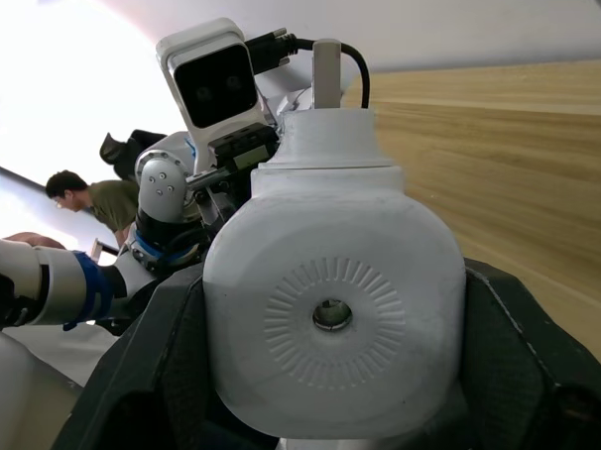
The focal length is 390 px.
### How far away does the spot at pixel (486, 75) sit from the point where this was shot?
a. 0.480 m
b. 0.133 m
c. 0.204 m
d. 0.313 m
a

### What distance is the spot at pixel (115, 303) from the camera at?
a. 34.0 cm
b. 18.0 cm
a

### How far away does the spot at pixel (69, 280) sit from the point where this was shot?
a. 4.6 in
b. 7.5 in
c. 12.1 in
c

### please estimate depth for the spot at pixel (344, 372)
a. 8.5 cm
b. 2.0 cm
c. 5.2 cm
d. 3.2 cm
a

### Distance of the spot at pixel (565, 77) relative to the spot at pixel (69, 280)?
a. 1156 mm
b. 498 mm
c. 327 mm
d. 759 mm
b

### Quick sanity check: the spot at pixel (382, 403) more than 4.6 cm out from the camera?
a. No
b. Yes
b

